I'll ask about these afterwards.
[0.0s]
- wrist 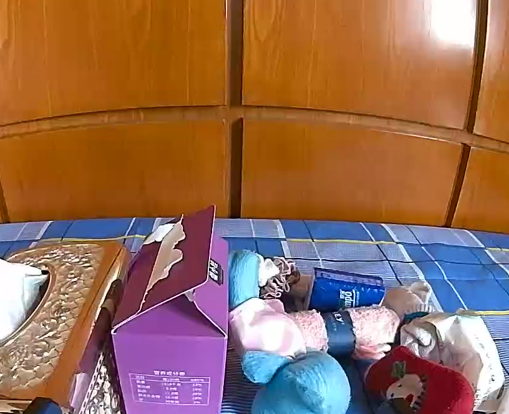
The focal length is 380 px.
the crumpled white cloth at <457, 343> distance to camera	28.5 cm
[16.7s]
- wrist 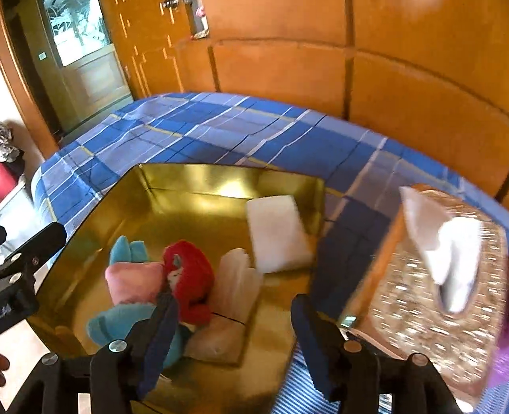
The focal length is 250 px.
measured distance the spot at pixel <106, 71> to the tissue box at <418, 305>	383.2 cm
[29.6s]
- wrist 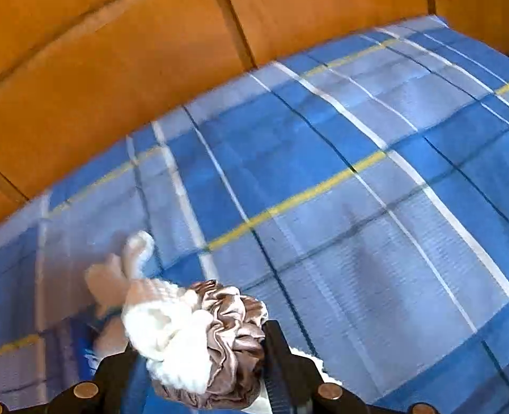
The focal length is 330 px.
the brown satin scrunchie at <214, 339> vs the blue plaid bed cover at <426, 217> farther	The blue plaid bed cover
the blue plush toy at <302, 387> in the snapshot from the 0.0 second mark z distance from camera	22.4 cm
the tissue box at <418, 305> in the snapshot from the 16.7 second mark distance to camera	11.0 cm
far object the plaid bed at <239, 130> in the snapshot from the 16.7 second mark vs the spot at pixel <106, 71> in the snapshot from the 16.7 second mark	The spot at pixel <106, 71> in the snapshot from the 16.7 second mark
